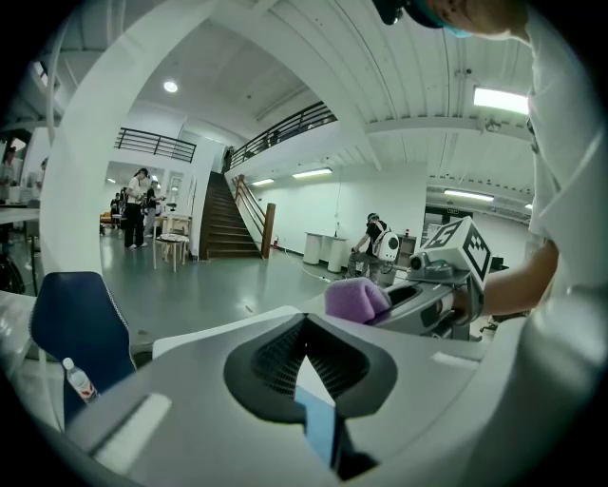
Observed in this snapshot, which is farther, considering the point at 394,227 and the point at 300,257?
the point at 300,257

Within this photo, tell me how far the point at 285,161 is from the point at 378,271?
3.062 meters

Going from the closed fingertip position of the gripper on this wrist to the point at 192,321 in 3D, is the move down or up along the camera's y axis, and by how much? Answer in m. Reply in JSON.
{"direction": "down", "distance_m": 0.558}

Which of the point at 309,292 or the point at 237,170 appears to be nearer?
the point at 309,292

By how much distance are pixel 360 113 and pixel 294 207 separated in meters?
2.711

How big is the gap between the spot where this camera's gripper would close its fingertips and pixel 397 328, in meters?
0.078

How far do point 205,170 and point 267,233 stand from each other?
1.711 meters

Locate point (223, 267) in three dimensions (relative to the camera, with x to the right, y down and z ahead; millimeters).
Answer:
(-1238, 408, 2039)

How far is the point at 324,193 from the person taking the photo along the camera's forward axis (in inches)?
132.97

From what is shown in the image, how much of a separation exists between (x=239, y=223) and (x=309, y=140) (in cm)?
250.6

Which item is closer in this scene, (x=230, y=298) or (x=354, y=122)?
(x=230, y=298)

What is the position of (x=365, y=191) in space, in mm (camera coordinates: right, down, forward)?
(1308, -1059, 2817)

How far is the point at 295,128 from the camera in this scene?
2794 millimetres

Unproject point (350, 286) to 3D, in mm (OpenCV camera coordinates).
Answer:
(45, 44, 131)

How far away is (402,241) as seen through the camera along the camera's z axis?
227.6cm

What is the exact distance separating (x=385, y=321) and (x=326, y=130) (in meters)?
2.858

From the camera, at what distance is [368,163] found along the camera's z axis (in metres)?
2.763

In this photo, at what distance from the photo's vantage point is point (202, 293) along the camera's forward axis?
1.250 m

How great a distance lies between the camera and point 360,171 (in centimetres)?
287.0

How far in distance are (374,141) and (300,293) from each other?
2.657 m

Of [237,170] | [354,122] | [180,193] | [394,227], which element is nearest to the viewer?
[354,122]

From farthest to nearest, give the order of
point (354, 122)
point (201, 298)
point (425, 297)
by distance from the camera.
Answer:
1. point (354, 122)
2. point (201, 298)
3. point (425, 297)

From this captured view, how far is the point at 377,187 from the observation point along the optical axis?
2668 millimetres

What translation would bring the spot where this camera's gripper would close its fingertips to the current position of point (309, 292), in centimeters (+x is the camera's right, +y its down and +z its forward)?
(6.5, 60.8, 168.5)

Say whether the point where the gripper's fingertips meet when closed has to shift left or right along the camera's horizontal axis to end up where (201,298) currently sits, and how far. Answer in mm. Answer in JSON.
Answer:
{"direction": "left", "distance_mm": 997}

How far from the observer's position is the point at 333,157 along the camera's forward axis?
9.324 ft

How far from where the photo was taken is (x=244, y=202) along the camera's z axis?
3.783m
